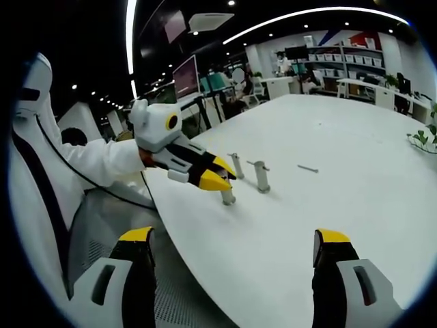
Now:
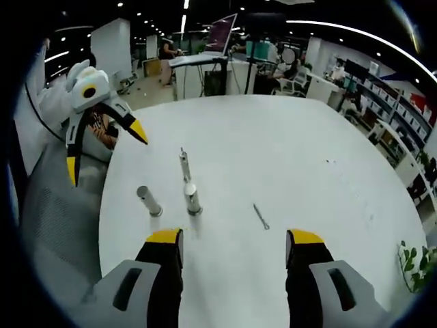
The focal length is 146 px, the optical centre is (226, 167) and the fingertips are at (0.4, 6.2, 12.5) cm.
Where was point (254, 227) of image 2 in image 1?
[309, 175]
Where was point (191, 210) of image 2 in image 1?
[262, 189]
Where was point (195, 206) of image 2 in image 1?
[264, 185]
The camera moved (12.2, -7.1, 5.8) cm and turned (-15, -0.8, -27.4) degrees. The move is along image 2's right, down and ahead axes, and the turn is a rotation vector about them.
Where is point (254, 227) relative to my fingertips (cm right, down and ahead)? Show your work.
Match in image 1: (309, 175)
Lens distortion: too large to triangulate
Estimated depth ≈ 22.1 cm
Right of the camera ≈ 4.5 cm
Down from the camera ≈ 9.8 cm
From the fingertips = (right, down, depth) − fingertips = (4.5, 9.8, 22.1) − (0.4, 6.2, 12.5) = (4.1, 3.6, 9.6) cm
Between the fingers? no
